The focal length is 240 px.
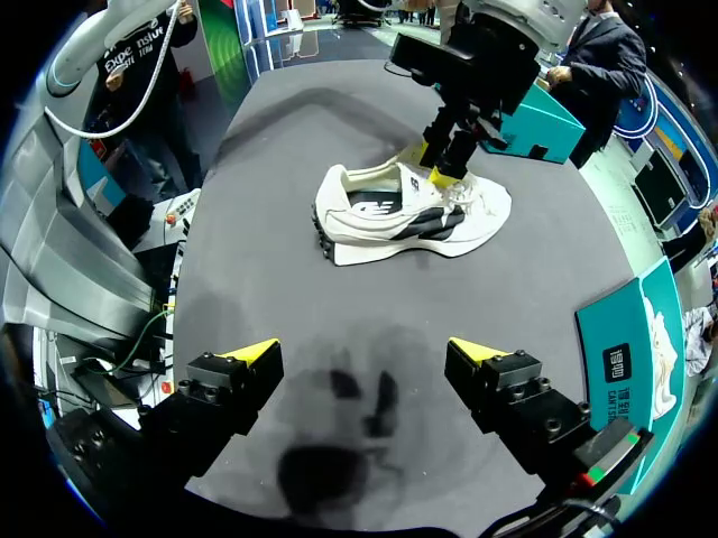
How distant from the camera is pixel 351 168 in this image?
0.395 m

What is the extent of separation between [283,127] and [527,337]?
62.0 cm

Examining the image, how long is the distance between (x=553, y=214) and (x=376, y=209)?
14.78 inches

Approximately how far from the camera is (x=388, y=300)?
28.8 centimetres

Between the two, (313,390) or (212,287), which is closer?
(313,390)

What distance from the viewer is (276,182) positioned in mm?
381

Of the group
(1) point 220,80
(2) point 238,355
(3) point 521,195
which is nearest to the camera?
(2) point 238,355

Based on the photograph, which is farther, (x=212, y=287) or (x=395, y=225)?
(x=212, y=287)

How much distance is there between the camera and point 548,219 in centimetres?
35.8

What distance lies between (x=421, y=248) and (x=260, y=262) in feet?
0.733

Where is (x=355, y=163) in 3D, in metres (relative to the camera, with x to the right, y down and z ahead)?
(-0.016, -0.169, 0.402)

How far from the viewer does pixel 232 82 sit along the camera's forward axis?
2451 mm

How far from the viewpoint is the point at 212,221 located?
1.127 feet

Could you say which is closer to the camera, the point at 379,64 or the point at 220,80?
the point at 379,64

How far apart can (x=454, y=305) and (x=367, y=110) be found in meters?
0.483

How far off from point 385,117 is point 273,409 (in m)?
0.591

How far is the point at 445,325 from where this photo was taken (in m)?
0.274

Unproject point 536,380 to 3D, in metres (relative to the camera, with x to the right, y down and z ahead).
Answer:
(0.063, 0.045, 0.061)

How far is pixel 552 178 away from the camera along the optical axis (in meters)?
0.418

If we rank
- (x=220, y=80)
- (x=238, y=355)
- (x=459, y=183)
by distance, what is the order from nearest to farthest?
(x=238, y=355), (x=459, y=183), (x=220, y=80)

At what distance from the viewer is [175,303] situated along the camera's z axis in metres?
0.276

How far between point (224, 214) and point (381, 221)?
27.5cm

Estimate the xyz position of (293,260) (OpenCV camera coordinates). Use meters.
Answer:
(-0.095, 0.004, 0.312)
